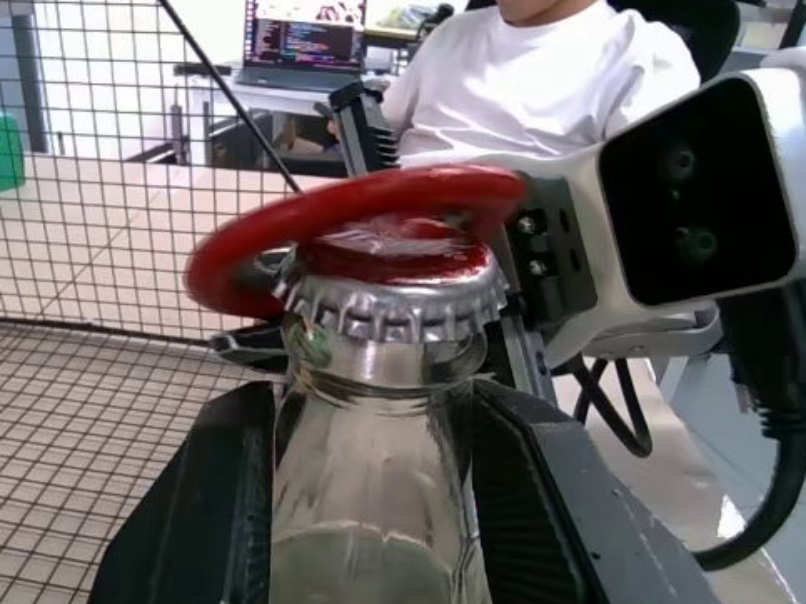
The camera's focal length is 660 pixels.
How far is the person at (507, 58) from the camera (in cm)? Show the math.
Physical size ≈ 41.7 cm
Endpoints: (408, 63), (688, 49)
Size in pixels = √((688 − 408)² + (63 − 49)²) = 280 px
Depth = focal length × physical size / size in pixels = 660 × 41.7 / 280 = 98.3 cm
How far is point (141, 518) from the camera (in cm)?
6.9
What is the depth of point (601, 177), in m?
0.145
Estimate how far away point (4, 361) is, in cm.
38.9
